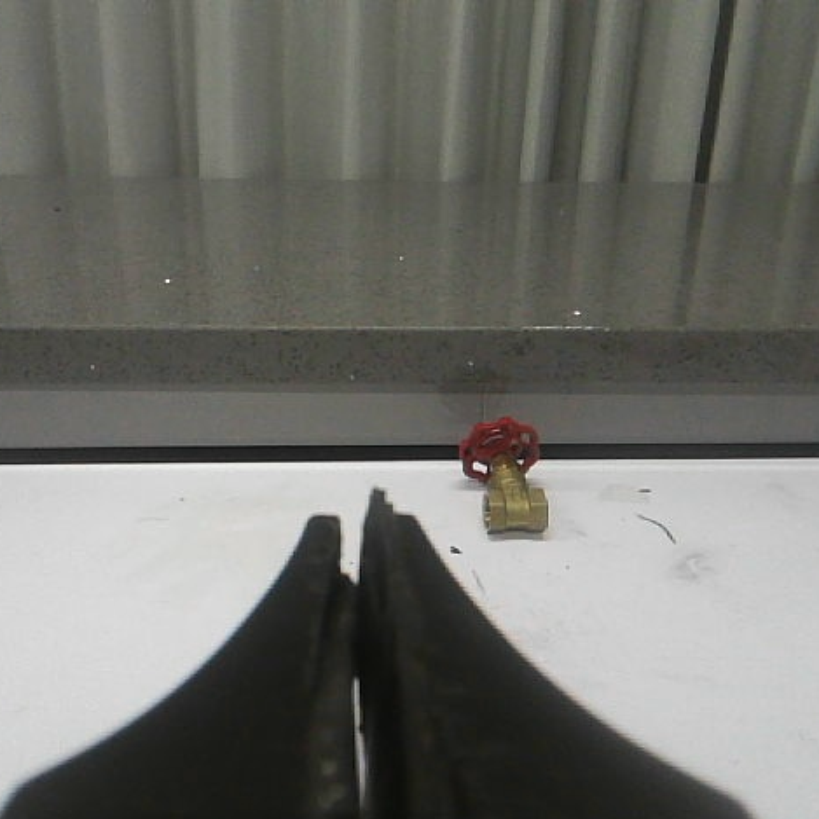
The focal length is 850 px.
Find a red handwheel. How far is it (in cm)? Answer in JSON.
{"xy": [498, 437], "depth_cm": 52.5}
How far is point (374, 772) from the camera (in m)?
0.084
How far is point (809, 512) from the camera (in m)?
0.522
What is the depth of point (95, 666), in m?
0.387
